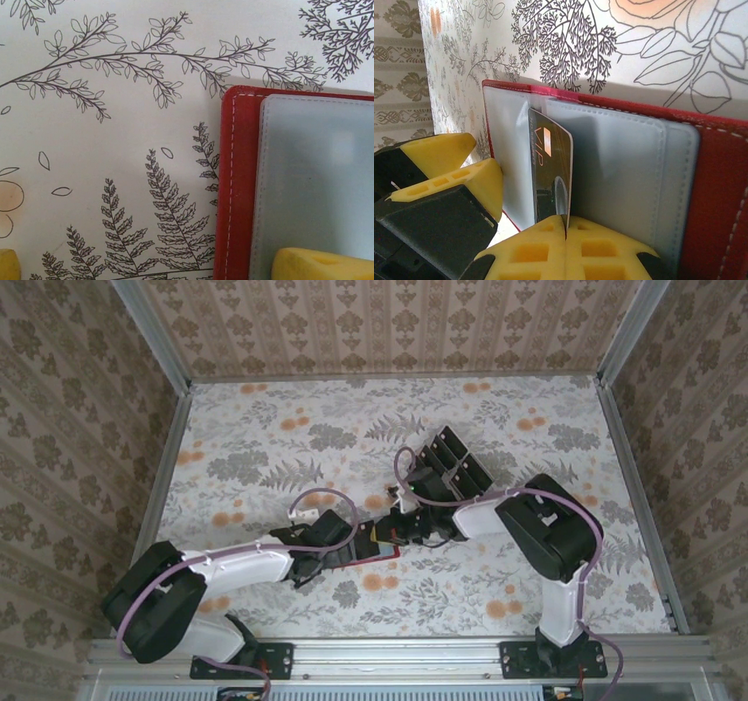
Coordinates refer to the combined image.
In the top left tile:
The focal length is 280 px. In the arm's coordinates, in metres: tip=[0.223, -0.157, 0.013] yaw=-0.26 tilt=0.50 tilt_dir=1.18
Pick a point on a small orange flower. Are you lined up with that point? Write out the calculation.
Small orange flower: pixel (5, 196)
Spot straight below the gripper: (157, 256)
Offset right in the image: about -0.052 m
Offset up in the image: about 0.022 m
Image right, in the arm's axes = (cos(yaw), sin(yaw)) = (cos(-0.26), sin(-0.26)) = (0.966, -0.257)
Image up, in the arm's axes = (-sin(yaw), cos(yaw)) = (0.257, 0.966)
Move = offset right * image right + offset up * image up = -0.052 * (0.966, -0.257) + 0.022 * (0.257, 0.966) = (-0.045, 0.035) m
Goal = tip + move = (0.223, -0.157) + (-0.045, 0.035) = (0.178, -0.122) m
Length of the move = sqrt((-0.045)^2 + 0.035^2) = 0.057 m
Lined up (within 0.02 m)? 0.057 >= 0.02, so no
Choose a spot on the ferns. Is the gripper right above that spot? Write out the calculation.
Ferns: pixel (128, 236)
Spot straight below the gripper: (157, 256)
Offset right in the image: about -0.010 m
Offset up in the image: about 0.008 m
Image right, in the arm's axes = (cos(yaw), sin(yaw)) = (cos(-0.26), sin(-0.26)) = (0.966, -0.257)
Image up, in the arm's axes = (-sin(yaw), cos(yaw)) = (0.257, 0.966)
Move = offset right * image right + offset up * image up = -0.010 * (0.966, -0.257) + 0.008 * (0.257, 0.966) = (-0.008, 0.010) m
Goal = tip + move = (0.223, -0.157) + (-0.008, 0.010) = (0.215, -0.147) m
Length of the move = sqrt((-0.008)^2 + 0.010^2) = 0.013 m
Lined up (within 0.02 m)? 0.013 < 0.02, so yes
